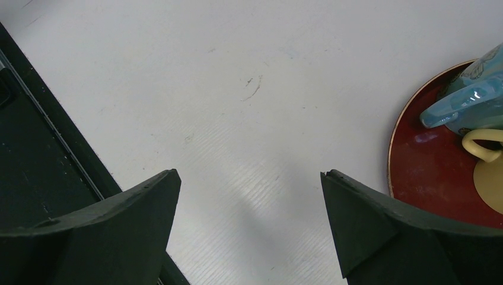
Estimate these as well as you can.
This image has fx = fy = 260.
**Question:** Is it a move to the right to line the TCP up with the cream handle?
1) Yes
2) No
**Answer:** 1) Yes

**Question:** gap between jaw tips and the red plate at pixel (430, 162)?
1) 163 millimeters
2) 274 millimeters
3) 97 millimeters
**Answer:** 2) 274 millimeters

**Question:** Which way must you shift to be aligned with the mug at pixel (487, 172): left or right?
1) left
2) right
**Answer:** 2) right

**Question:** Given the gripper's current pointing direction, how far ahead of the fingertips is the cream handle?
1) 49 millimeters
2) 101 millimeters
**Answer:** 2) 101 millimeters

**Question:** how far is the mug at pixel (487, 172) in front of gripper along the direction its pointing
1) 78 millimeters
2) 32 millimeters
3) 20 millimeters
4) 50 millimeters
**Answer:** 1) 78 millimeters

